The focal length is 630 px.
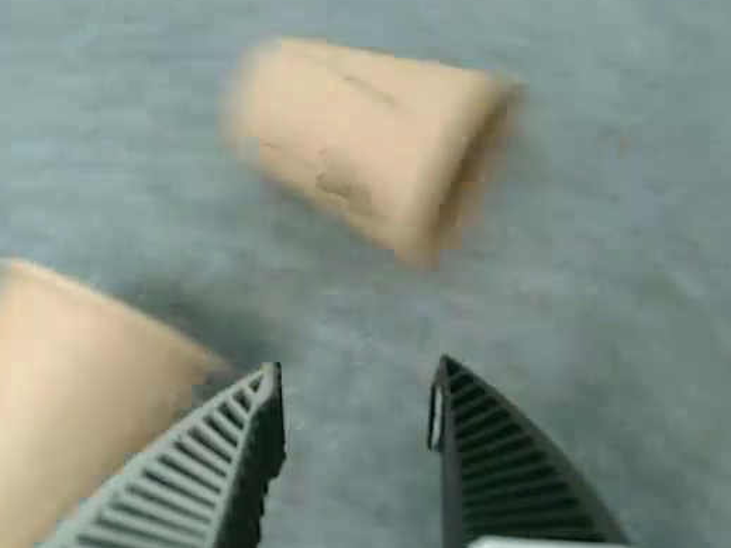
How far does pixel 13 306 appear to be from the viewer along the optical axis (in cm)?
16.3

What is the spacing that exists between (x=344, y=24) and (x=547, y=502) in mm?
259

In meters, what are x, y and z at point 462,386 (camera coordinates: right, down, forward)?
(0.019, 0.022, 0.126)

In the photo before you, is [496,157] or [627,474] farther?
[496,157]

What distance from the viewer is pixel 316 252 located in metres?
0.25

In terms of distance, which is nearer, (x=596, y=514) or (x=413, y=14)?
(x=596, y=514)

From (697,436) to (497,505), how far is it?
0.504 ft

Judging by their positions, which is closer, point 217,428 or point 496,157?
point 217,428

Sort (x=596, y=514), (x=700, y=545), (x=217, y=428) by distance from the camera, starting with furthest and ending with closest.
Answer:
(x=700, y=545)
(x=217, y=428)
(x=596, y=514)

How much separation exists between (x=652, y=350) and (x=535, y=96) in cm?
12.0

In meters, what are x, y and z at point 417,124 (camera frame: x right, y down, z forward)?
(0.016, -0.045, 0.192)

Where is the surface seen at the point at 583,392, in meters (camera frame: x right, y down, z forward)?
(0.075, 0.041, 0.221)

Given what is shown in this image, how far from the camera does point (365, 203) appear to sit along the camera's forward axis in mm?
211

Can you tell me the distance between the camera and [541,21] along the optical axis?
301 mm

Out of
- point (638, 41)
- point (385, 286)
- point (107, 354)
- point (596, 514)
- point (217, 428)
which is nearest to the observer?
point (596, 514)

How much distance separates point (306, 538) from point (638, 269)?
0.506 feet

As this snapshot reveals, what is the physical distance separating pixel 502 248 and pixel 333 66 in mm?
94

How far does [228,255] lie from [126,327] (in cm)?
8.6

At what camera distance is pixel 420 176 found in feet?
0.63

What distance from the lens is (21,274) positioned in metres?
0.17

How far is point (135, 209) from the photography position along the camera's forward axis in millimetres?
255

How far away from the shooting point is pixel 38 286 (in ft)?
0.53

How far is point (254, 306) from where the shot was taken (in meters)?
0.23
